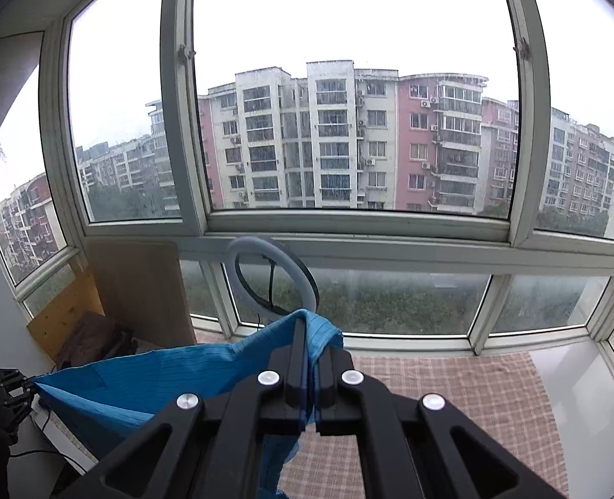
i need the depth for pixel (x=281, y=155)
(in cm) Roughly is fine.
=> 61 centimetres.
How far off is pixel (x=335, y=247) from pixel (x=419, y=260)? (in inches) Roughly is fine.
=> 8 inches.
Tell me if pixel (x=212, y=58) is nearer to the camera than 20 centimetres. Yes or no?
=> No.
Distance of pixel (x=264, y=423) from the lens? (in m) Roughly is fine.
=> 0.07 metres.
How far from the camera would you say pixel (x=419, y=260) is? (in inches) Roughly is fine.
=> 23 inches.
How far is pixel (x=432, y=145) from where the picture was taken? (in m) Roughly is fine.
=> 0.53 metres.
